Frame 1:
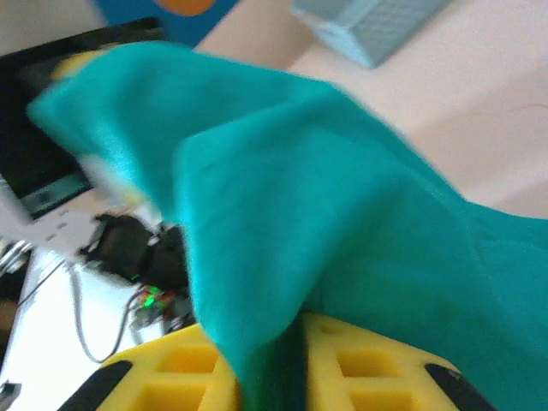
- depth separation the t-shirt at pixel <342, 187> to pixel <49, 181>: 5.9 cm.
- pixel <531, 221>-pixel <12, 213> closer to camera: Pixel <531, 221>.
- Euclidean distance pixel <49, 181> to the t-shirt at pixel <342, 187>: 12.9 cm.
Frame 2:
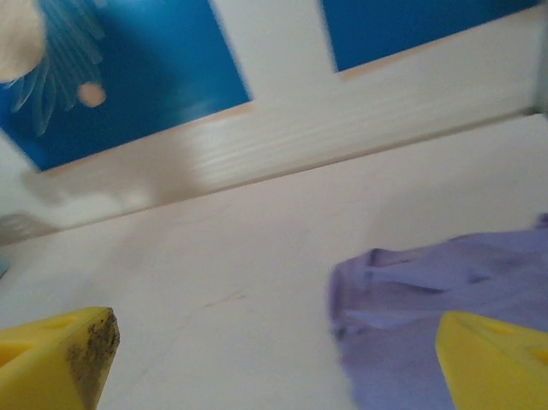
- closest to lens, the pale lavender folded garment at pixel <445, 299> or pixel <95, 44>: The pale lavender folded garment at pixel <445, 299>.
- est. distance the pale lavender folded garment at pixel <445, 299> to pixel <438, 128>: 33.0 cm.
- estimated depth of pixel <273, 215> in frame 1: 7.9 cm.
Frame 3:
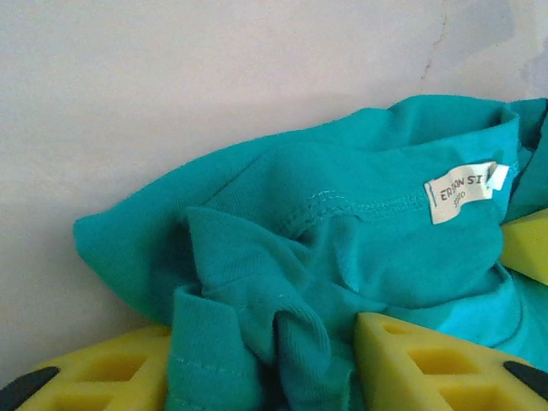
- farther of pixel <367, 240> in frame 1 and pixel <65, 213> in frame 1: Pixel <65, 213> in frame 1.
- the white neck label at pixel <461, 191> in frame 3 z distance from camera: 12.3 cm.
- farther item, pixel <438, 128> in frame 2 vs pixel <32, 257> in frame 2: Pixel <32, 257> in frame 2.
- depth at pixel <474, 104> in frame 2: 48.4 cm.
